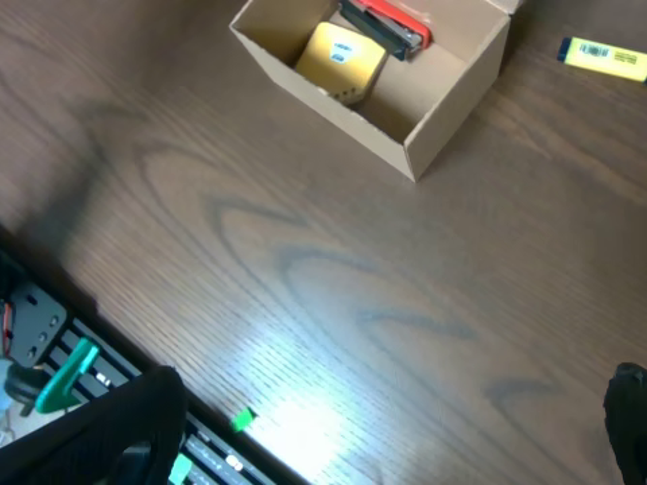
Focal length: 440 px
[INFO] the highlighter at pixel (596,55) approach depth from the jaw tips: 0.374 m
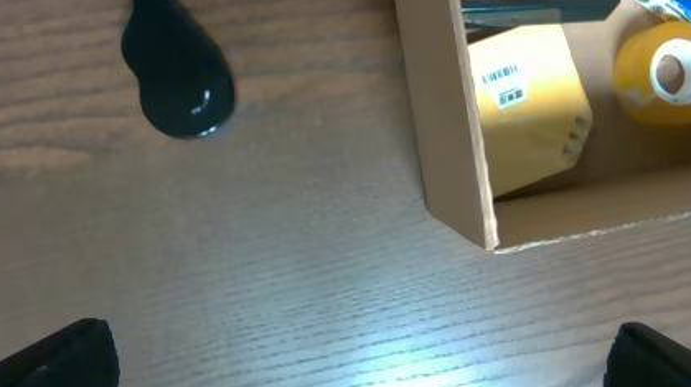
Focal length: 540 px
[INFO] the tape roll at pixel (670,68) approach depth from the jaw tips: 0.216 m
